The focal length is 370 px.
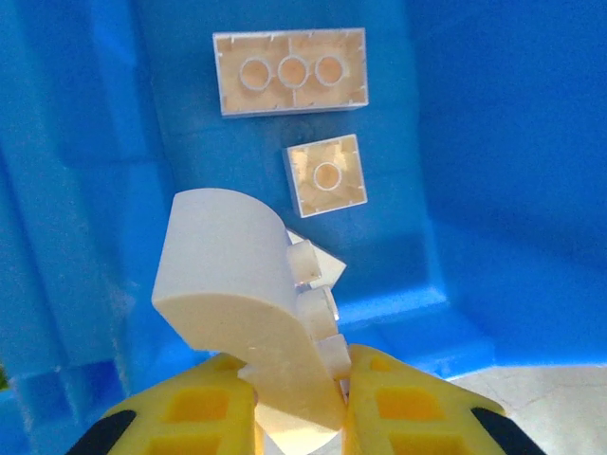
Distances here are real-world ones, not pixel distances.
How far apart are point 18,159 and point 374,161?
0.157m

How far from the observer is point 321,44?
159 millimetres

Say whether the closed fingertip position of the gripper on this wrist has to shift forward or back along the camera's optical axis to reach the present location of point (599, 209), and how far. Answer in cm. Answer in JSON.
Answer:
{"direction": "forward", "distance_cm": 2.4}

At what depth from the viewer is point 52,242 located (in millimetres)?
71

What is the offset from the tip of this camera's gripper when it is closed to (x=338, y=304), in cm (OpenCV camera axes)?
(2.1, 0.6, 11.1)

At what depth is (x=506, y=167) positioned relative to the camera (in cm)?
15.0

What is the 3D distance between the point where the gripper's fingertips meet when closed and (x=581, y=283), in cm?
10.5

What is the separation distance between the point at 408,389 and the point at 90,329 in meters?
0.064

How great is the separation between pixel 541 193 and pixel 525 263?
2.9 centimetres

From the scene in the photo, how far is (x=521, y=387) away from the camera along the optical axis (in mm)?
245

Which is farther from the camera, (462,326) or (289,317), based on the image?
(462,326)

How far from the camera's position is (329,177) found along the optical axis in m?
0.171

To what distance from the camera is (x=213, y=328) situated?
6.6cm

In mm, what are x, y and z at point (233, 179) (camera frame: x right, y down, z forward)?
(-31, -24, 182)

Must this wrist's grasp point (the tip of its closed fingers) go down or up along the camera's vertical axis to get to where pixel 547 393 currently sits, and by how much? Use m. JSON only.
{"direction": "down", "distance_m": 0.077}

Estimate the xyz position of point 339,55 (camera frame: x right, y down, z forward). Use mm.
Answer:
(18, -75, 161)

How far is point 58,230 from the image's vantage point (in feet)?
0.233

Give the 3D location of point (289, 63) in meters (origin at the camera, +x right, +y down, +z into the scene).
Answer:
(-0.003, -0.070, 0.157)

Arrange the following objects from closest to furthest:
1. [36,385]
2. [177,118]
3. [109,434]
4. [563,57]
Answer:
[109,434]
[36,385]
[563,57]
[177,118]

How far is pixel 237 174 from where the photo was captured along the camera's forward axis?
182 mm

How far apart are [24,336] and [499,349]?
6.85 inches

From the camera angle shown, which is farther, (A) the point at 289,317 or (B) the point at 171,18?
(B) the point at 171,18

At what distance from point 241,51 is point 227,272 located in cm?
12.3

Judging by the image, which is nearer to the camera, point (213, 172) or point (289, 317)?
point (289, 317)

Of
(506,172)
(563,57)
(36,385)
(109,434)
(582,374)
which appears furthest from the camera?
(582,374)

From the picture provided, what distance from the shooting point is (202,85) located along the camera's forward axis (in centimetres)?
17.1
